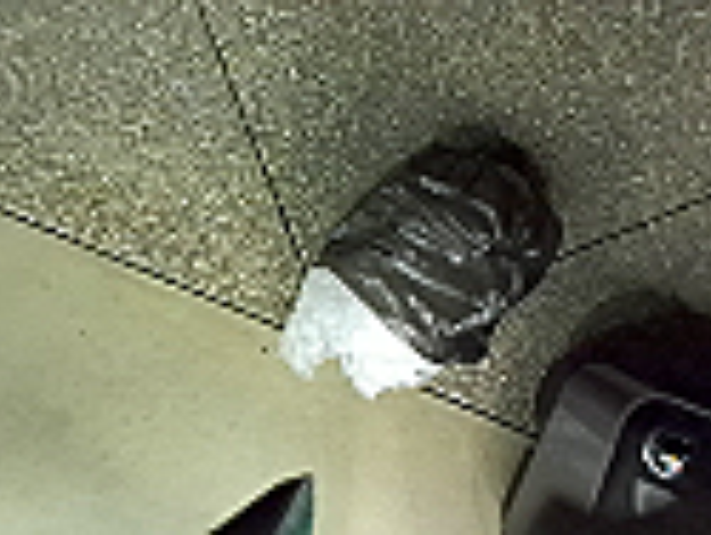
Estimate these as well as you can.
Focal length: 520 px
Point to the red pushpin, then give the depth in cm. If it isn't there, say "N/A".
N/A
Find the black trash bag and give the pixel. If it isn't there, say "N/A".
column 463, row 258
